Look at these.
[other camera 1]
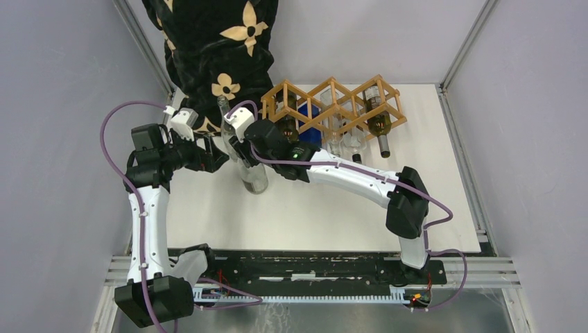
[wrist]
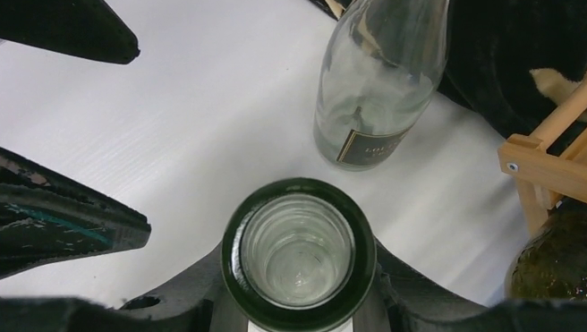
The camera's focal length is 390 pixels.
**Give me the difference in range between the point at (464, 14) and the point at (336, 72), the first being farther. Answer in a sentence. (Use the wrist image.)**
Taking the point at (336, 72) as the reference, the point at (464, 14) is farther away by 1.5 inches.

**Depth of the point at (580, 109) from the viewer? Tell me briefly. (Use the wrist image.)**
The point at (580, 109) sits 9.1 inches from the camera.

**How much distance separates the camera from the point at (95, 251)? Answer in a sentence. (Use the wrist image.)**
The z-distance from the camera to the point at (95, 251) is 4.4 inches.

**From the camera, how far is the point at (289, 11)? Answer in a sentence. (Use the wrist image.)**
Measured from the camera, the point at (289, 11) is 17.2 inches away.

